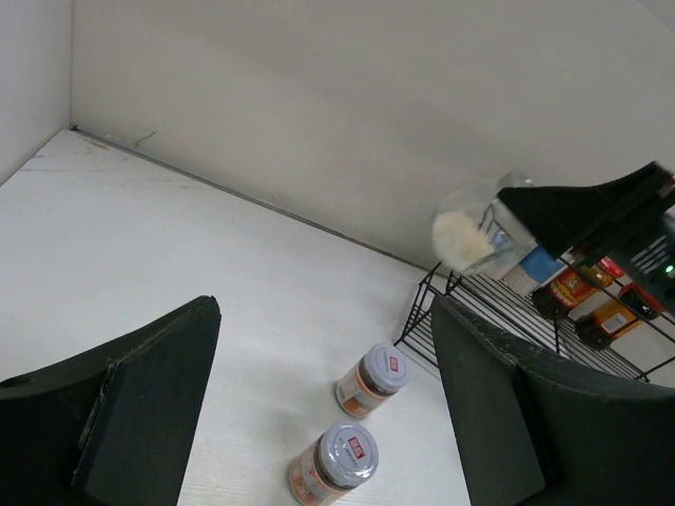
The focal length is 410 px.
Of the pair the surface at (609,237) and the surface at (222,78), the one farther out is the surface at (222,78).
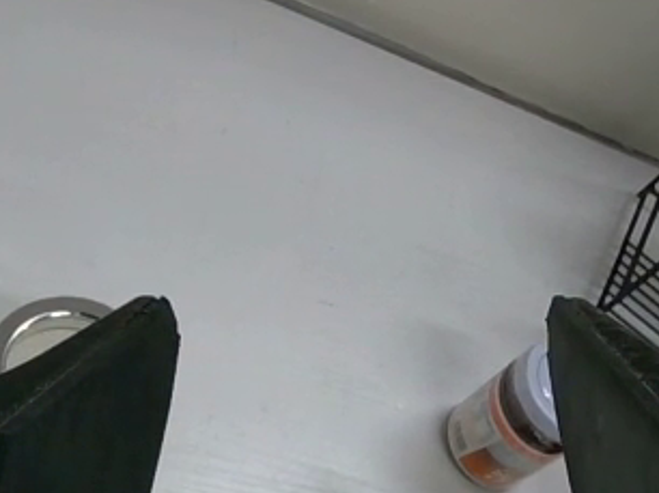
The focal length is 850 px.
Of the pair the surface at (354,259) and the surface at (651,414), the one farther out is the surface at (354,259).
